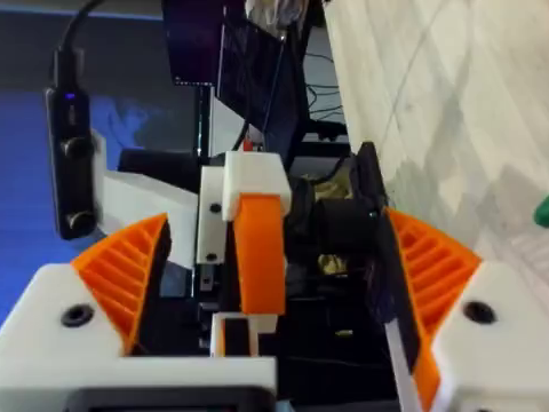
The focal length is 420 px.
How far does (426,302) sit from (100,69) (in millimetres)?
3347

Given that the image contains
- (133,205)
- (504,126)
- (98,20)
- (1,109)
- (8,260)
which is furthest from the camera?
(98,20)

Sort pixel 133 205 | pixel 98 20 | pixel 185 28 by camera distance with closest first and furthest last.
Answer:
1. pixel 133 205
2. pixel 185 28
3. pixel 98 20

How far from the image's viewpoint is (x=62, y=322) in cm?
11.0

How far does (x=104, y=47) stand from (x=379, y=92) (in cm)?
315.6

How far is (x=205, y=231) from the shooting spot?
28.3 centimetres

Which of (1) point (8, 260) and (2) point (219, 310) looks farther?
(1) point (8, 260)

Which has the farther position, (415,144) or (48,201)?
(48,201)

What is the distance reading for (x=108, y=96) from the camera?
2943 millimetres

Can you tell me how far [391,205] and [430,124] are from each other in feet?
0.34

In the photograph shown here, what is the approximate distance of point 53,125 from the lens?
0.30 metres

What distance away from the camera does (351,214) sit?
44.0cm

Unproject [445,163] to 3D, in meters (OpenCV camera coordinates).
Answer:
(0.139, -0.035, 0.342)

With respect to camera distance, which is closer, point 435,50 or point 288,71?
point 435,50

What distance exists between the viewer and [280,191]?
218mm

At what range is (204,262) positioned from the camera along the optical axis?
29.7 centimetres

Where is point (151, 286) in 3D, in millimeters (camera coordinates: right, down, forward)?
(-40, 26, 136)

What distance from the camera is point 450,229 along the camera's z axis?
334mm

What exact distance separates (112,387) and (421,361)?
75 millimetres

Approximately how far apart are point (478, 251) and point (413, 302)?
209 mm

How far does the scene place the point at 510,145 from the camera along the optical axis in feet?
0.88

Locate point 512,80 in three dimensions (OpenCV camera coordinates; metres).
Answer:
(0.151, -0.080, 0.266)

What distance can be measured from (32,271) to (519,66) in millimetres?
2775
